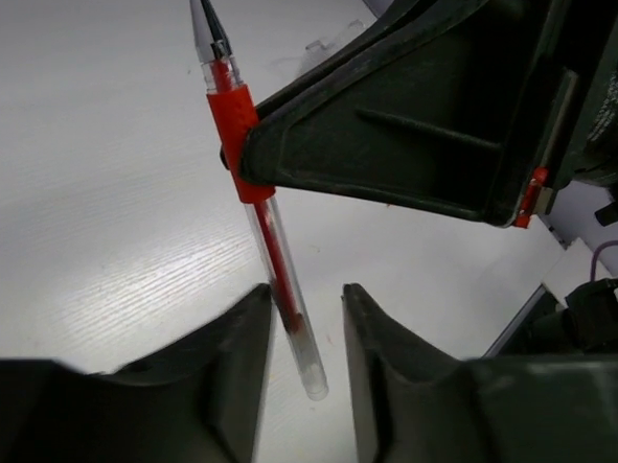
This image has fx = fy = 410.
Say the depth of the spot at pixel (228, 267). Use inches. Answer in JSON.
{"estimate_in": 16.4}
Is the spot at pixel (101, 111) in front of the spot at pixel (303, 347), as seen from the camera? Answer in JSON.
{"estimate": false}
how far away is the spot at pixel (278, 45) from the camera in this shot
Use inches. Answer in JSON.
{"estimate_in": 24.9}
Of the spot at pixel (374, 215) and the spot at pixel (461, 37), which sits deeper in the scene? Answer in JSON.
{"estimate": "spot at pixel (374, 215)"}
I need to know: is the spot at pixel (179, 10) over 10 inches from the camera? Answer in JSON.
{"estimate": true}
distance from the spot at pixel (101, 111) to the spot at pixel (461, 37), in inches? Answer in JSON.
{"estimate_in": 16.6}
